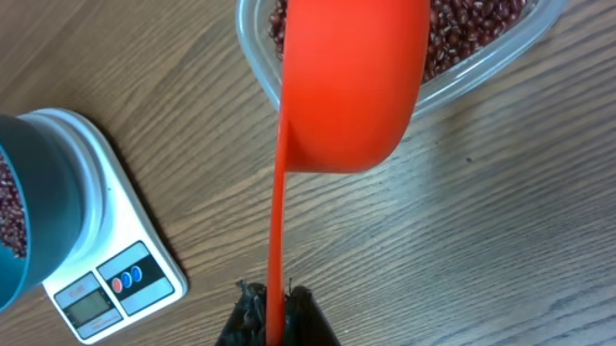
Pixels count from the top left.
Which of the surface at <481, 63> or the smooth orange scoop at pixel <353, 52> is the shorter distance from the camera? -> The smooth orange scoop at pixel <353, 52>.
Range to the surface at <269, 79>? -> It's about 22.6 cm away.
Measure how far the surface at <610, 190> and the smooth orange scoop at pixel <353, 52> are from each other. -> I'd say 23.4 cm.
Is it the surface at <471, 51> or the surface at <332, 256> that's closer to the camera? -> That's the surface at <471, 51>.
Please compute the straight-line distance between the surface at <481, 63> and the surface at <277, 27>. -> It comes to 11.8 cm.
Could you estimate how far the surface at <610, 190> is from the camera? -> It's roughly 24.6 cm from the lens.
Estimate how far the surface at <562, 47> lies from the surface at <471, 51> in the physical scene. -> roughly 6.0 cm
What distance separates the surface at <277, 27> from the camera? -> Its depth is about 24.1 cm.
